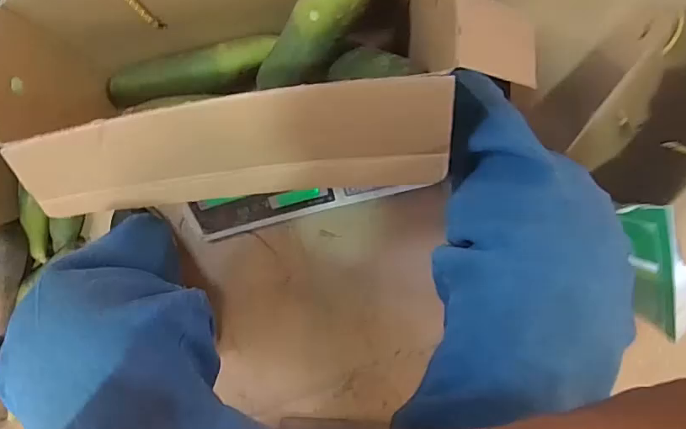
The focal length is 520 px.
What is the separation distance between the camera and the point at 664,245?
434 millimetres

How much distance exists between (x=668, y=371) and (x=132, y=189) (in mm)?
797

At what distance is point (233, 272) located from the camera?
703mm

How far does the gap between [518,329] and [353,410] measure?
0.490 metres

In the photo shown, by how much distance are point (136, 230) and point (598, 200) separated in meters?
0.398

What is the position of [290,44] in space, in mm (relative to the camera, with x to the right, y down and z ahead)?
(-47, -163, 472)

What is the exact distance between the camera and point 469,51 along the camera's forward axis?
0.348 m

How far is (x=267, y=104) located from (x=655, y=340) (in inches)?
26.73

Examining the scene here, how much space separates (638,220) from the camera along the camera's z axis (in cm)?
42.2

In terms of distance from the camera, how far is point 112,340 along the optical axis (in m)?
0.254

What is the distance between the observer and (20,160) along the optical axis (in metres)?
0.356

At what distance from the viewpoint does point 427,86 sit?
0.346m

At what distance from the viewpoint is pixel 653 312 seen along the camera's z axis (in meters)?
0.530

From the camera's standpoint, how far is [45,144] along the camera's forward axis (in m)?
0.350

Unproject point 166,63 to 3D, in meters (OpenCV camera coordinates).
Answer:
(-0.197, -0.181, 0.557)

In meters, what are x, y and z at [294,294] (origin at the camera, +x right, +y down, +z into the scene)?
(-0.067, 0.111, 0.708)
